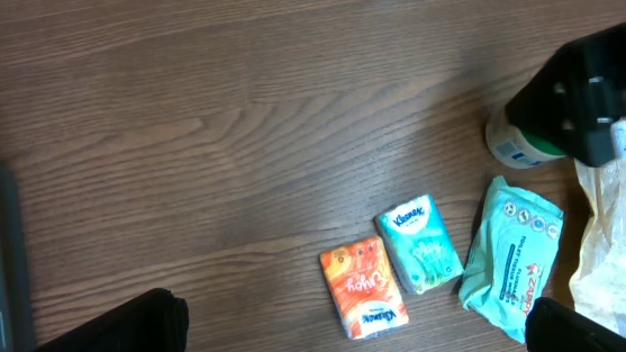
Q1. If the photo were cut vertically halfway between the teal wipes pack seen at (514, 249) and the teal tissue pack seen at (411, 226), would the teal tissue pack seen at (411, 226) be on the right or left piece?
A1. left

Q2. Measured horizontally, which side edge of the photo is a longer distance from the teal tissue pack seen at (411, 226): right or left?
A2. left

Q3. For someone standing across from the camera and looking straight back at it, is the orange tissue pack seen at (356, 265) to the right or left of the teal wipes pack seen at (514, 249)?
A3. right

